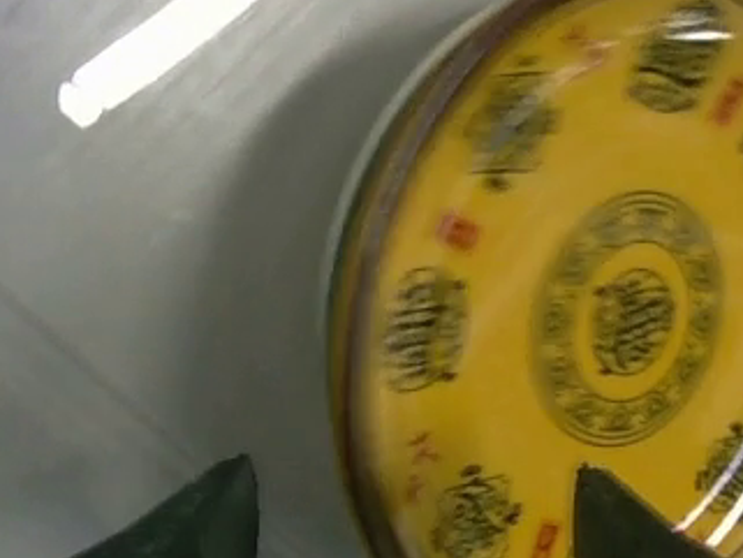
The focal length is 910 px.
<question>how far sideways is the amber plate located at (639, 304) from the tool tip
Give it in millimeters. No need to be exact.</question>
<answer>right: 46</answer>
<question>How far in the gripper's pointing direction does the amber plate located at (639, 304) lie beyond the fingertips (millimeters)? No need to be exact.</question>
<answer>59</answer>
